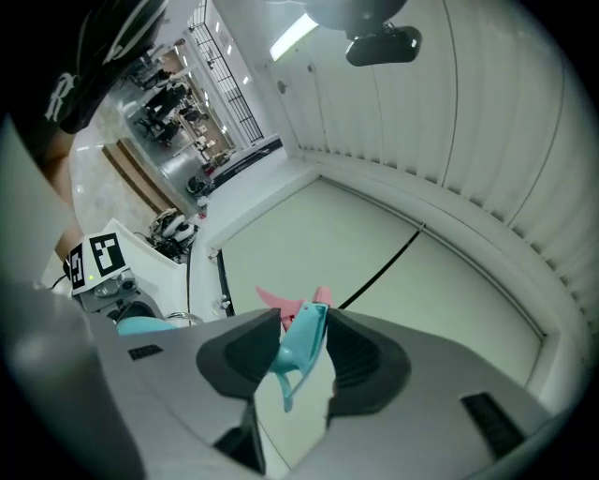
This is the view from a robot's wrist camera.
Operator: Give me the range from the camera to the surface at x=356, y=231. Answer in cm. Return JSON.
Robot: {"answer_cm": 148.4}
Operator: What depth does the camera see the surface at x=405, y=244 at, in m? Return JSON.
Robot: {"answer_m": 1.197}
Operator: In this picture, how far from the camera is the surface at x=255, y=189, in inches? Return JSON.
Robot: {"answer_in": 98.8}
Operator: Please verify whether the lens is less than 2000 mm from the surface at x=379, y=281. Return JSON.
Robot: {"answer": true}
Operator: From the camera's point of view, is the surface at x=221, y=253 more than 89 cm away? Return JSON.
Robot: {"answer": true}
